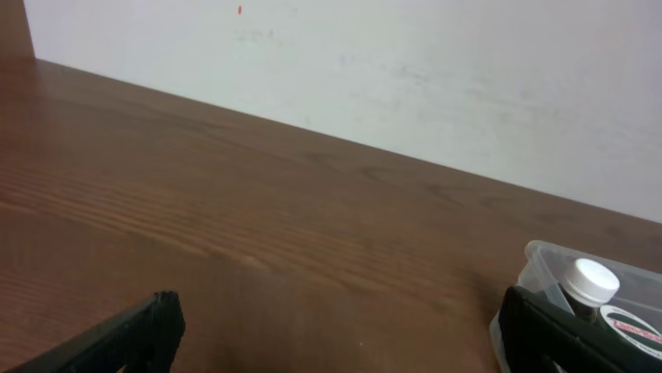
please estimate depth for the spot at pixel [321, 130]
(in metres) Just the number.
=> 0.633
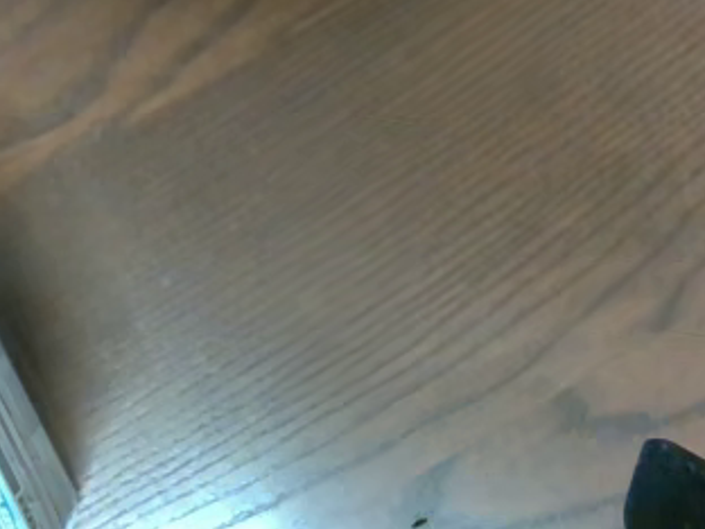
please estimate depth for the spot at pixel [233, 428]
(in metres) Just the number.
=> 0.294
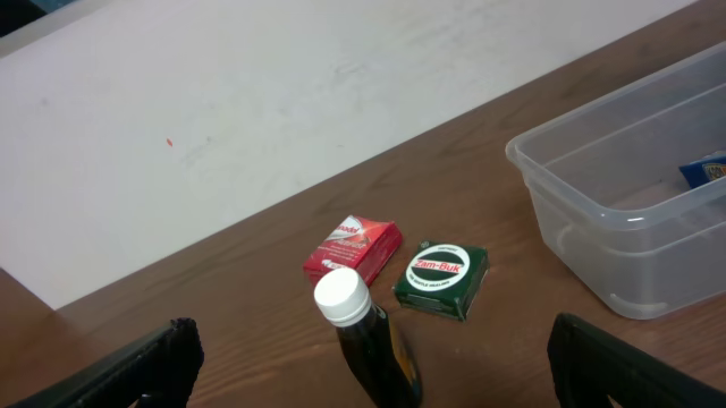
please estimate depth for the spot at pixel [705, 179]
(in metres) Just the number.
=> 0.281
